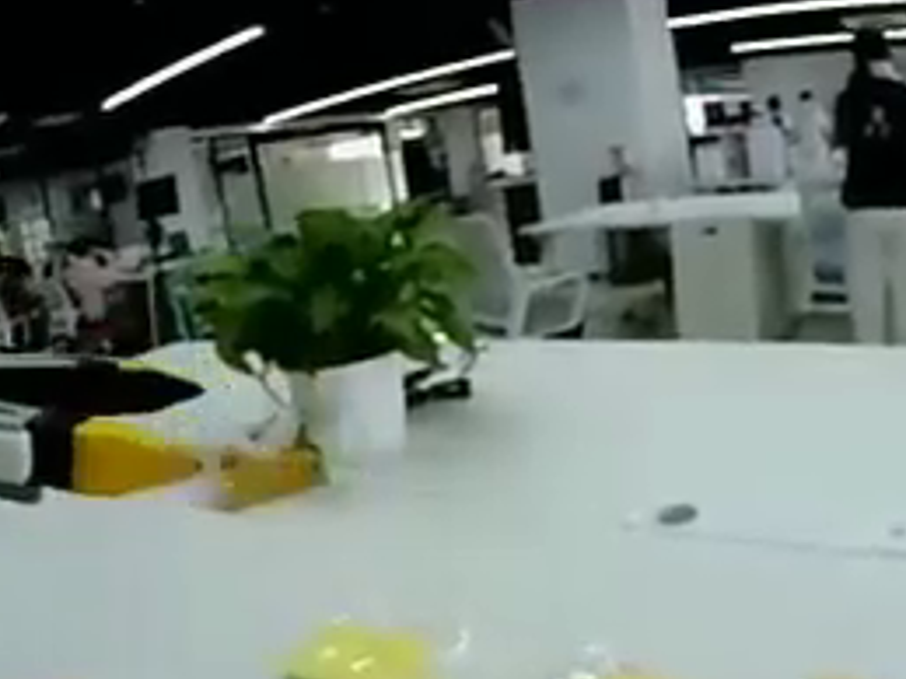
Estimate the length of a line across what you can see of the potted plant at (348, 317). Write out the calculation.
Physical size ≈ 31.3 cm
Edges: (299, 219), (405, 431)
Size in pixels = √((405 - 299)² + (431 - 219)²) = 237 px
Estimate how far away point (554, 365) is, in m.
1.230
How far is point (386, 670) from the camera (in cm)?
45.3
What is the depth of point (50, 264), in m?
5.553
